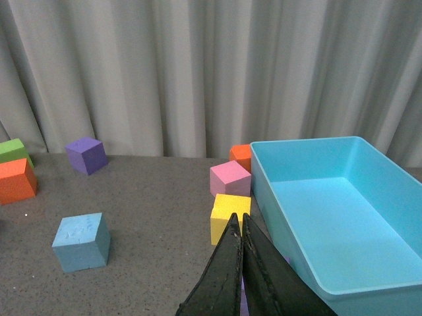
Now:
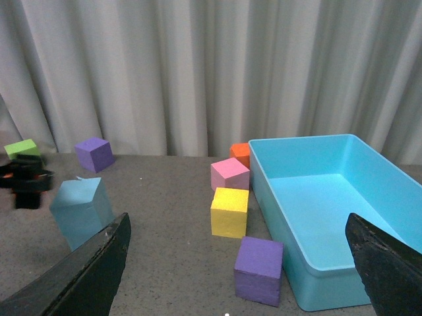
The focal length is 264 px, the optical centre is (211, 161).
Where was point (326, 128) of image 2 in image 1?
[330, 129]
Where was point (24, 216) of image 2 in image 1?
[10, 224]
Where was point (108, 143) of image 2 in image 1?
[101, 144]
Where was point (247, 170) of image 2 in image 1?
[248, 175]
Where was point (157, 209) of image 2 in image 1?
[153, 215]
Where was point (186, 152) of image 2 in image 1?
[184, 152]
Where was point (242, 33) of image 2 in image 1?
[244, 28]
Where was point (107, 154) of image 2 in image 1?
[100, 155]
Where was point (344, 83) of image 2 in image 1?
[350, 82]
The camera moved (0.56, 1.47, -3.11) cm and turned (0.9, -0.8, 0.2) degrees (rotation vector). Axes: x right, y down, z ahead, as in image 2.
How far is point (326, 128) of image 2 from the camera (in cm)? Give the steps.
Same point in image 1: (330, 129)
Lens distortion: small
Corrected for the turn = (330, 129) rotated by (-0.9, 0.8, -0.2) degrees = (334, 133)
Parallax in x = 334 - 326 = 8 px, too small to triangulate
Estimated depth ≈ 69.9 cm
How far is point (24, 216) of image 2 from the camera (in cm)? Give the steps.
Same point in image 1: (10, 224)
Lens distortion: small
Corrected for the turn = (10, 224) rotated by (-0.9, 0.8, -0.2) degrees = (15, 228)
Parallax in y = 228 - 216 = 12 px
Pixels from centre = 228 - 161 = 67 px
Depth = (focal length × move down - pixels from centre × move ahead) / parallax = (264 × 1.47 - 67 × (-3.11)) / 12 = (388.08 - (-208.37)) / 12 = 596.45 / 12 = 49.7 cm
